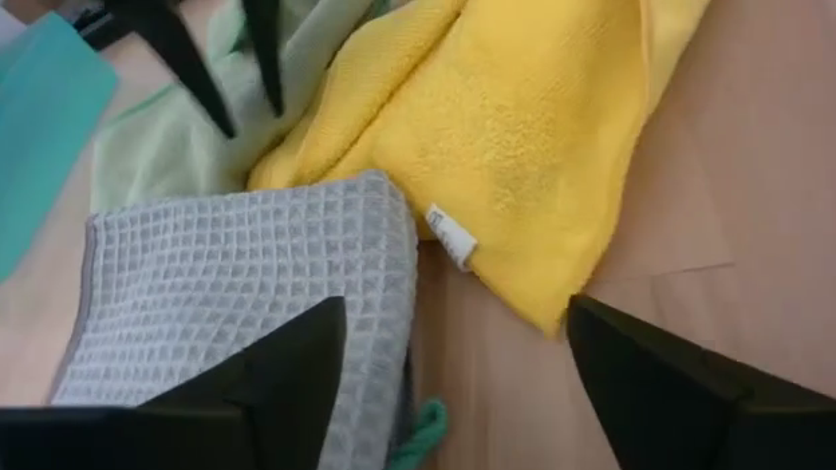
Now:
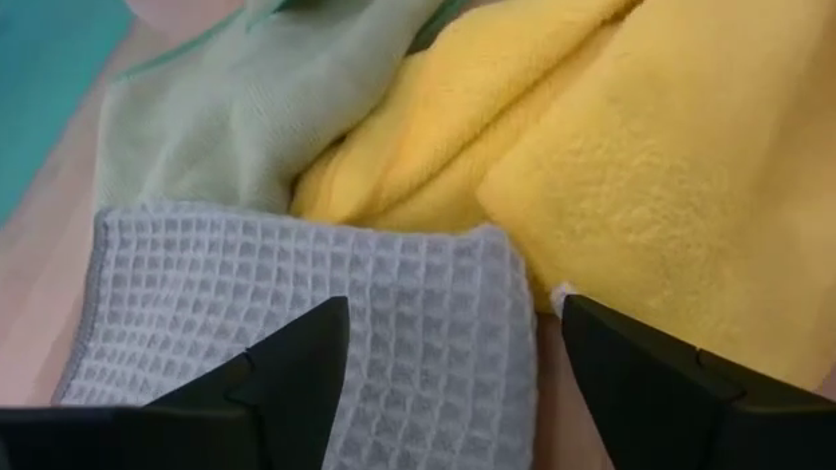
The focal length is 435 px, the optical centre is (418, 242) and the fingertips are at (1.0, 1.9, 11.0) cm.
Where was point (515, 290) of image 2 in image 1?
[393, 212]
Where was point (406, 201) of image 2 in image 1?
[327, 173]
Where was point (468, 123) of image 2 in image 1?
[367, 106]
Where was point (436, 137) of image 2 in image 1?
[345, 121]
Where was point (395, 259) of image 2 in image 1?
[303, 204]
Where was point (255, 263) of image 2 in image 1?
[208, 232]
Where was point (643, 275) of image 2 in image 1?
[488, 188]
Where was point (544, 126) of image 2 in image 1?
[411, 94]
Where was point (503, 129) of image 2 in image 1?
[393, 106]
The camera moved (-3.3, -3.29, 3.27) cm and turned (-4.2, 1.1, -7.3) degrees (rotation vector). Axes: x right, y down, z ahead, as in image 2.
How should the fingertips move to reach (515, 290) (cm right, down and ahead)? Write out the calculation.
Same point in image 1: (393, 212)
Lens distortion: small
Corrected for the turn = (393, 212) rotated by (4.2, -1.1, 7.3) degrees = (390, 176)
Parallax in x = 390 − 515 = -125 px
Pixels from centre = 390 − 418 = -28 px
Depth = (focal length × move right − pixels from centre × move ahead) ÷ parallax = (435 × (-3.3) − (-28) × 3.27) ÷ (-125) = (-1435.5 − (-91.56)) ÷ (-125) = -1343.94 ÷ (-125) = 10.8 cm
Right of the camera = (x − centre x) × depth ÷ focal length = (515 − 418) × 10.8 ÷ 435 = 2.4 cm
Down from the camera = (y − centre y) × depth ÷ focal length = (290 − 242) × 10.8 ÷ 435 = 1.2 cm
From the fingertips = (right, down, depth) − fingertips = (2.4, 1.2, 10.8) − (1.0, 1.9, 11.0) = (1.4, -0.7, -0.2) cm
Between the fingers? yes
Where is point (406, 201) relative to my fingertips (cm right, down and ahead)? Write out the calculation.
Same point in image 1: (327, 173)
Lens distortion: small
Corrected for the turn = (327, 173) rotated by (4.2, -1.1, 7.3) degrees = (329, 128)
Parallax in x = 329 − 406 = -77 px
Pixels from centre = 329 − 418 = -89 px
Depth = (focal length × move right − pixels from centre × move ahead) ÷ parallax = (435 × (-3.3) − (-89) × 3.27) ÷ (-77) = (-1435.5 − (-291.03)) ÷ (-77) = -1144.47 ÷ (-77) = 14.9 cm
Right of the camera = (x − centre x) × depth ÷ focal length = (406 − 418) × 14.9 ÷ 435 = -0.4 cm
Down from the camera = (y − centre y) × depth ÷ focal length = (201 − 242) × 14.9 ÷ 435 = -1.4 cm
From the fingertips = (right, down, depth) − fingertips = (-0.4, -1.4, 14.9) − (1.0, 1.9, 11.0) = (-1.4, -3.3, 3.9) cm
Between the fingers? no
